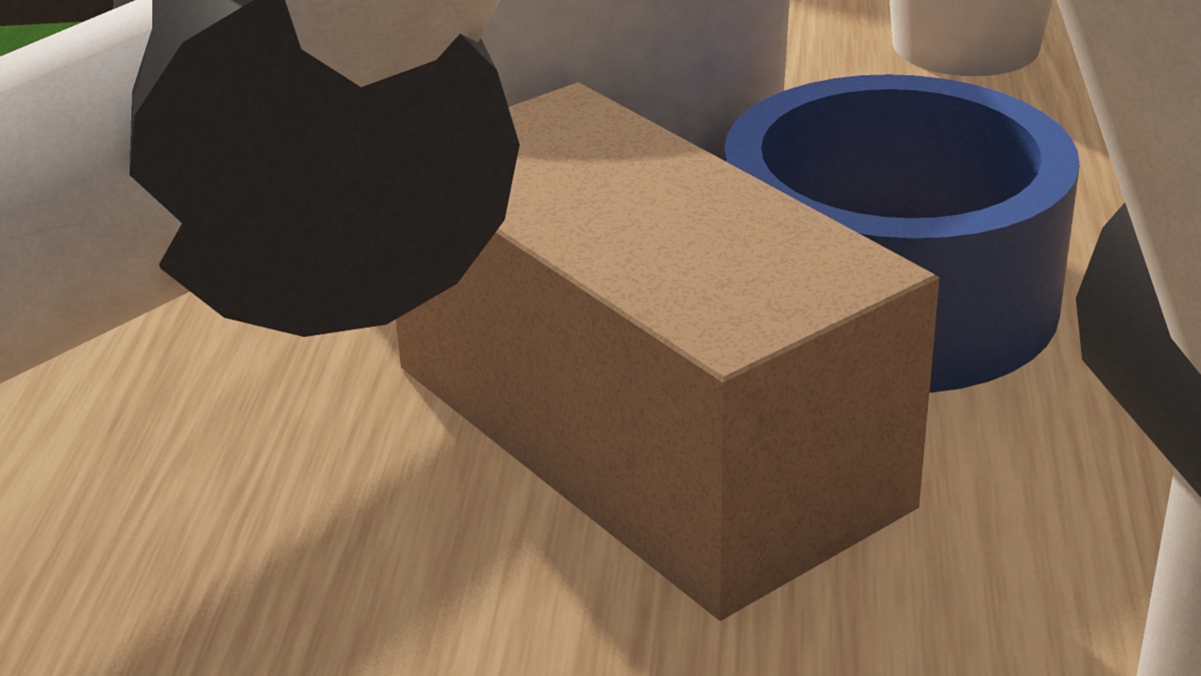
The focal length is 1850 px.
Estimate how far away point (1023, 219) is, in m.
0.473
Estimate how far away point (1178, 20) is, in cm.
20.3
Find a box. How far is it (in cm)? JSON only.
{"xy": [686, 353], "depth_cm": 39.1}
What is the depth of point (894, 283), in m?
0.412
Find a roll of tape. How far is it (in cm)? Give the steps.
Location: (934, 174)
Edge pixels: (835, 78), (1056, 328)
Size in the image = √((1056 - 835)² + (328 - 78)²) = 334 px
Physical size ≈ 9.9 cm
Distance from the camera = focal length · physical size / size in the image = 1850 · 9.9 / 334 = 54.8 cm
